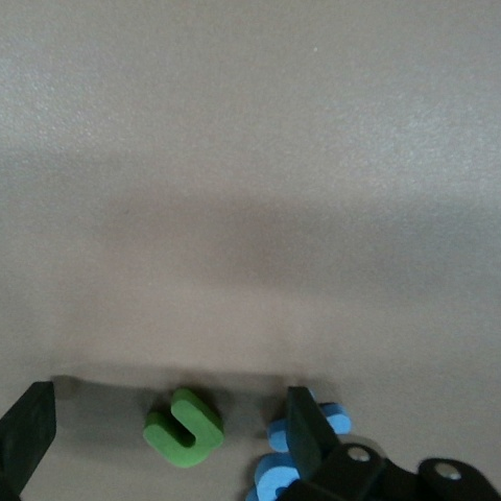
Q1. Looking at the image, how far left or right of the fingertips is the green p-like letter, in m? Leave out the unit. Count left as positive.
A1. -0.007

Q2. on the wrist cam picture how far up or down is the green p-like letter from where the fingers aim
[m] Leave out the unit. Use signs: + is down.
A2. 0.005

